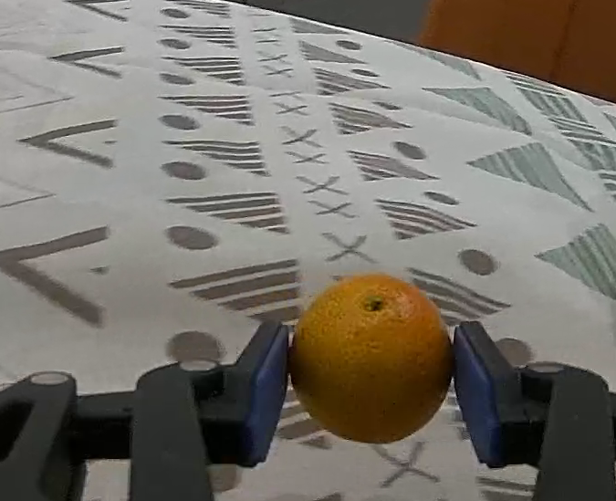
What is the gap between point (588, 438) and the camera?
0.262 feet

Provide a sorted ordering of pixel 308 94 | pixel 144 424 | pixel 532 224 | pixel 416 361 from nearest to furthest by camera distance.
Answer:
pixel 144 424, pixel 416 361, pixel 532 224, pixel 308 94

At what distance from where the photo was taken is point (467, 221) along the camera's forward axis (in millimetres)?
318

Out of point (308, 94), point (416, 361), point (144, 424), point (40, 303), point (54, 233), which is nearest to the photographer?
point (144, 424)

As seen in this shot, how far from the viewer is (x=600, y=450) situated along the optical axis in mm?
76

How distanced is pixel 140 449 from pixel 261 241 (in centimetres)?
18.5

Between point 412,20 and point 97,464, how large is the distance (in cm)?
170.6

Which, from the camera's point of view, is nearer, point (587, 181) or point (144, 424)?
point (144, 424)

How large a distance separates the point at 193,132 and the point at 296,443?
0.172 metres

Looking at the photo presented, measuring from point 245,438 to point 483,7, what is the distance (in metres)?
0.675

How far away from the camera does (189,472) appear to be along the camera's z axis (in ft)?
0.250

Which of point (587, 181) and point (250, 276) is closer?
point (250, 276)

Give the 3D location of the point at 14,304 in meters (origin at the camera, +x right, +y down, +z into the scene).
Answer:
(-0.096, 0.019, 0.206)

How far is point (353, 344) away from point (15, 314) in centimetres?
12.2

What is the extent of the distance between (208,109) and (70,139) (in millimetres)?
82

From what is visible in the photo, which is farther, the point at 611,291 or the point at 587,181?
the point at 587,181

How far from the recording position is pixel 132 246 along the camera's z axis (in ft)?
0.786

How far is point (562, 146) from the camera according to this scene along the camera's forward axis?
428 mm

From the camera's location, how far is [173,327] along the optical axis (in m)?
0.225

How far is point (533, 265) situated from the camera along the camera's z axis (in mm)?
307

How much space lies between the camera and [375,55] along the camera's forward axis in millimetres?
464

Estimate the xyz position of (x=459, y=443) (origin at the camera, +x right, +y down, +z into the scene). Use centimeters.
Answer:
(5.0, 6.6, 21.9)

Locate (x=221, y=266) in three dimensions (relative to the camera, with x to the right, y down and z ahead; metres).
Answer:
(-0.031, 0.006, 0.245)
